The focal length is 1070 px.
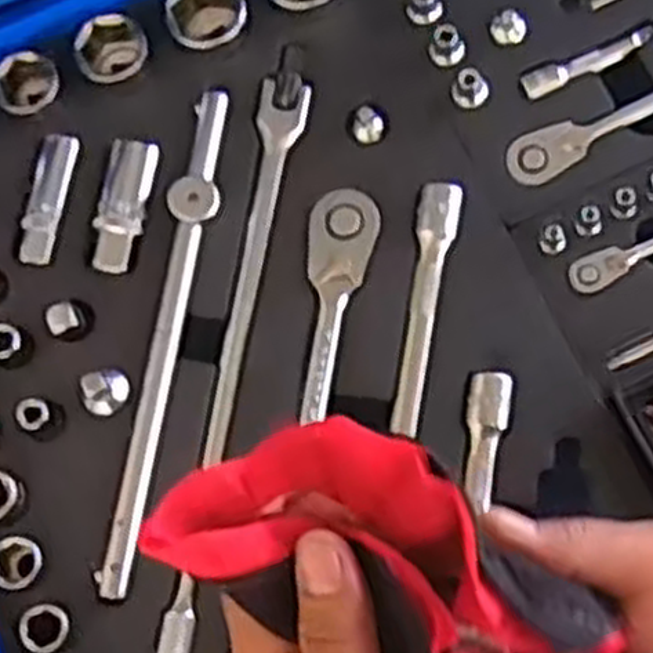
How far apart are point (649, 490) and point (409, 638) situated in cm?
19.2

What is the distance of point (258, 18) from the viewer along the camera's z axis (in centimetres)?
56.7

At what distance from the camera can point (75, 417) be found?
51.2 centimetres

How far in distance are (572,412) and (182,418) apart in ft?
0.591

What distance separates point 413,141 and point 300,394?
13.8 cm

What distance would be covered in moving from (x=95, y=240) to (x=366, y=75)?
156 mm

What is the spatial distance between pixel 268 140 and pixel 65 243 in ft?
0.361

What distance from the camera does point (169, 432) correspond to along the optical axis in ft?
1.658

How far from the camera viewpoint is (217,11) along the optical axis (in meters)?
0.580

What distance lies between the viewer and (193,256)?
20.89 inches

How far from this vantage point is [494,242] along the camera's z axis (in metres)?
0.510

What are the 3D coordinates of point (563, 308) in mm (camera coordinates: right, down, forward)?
(112, -8, 495)

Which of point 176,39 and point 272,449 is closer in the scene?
point 272,449

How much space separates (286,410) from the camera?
1.639ft

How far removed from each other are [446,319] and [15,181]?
223 millimetres

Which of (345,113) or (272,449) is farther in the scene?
(345,113)

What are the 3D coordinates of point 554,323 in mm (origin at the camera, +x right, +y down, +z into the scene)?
(107, -1, 493)

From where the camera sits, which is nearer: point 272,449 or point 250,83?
point 272,449

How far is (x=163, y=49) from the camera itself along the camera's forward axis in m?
0.564

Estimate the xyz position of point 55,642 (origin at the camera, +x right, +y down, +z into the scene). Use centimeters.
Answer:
(-11.6, 13.7, 47.0)

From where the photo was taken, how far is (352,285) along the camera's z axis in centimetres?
51.3
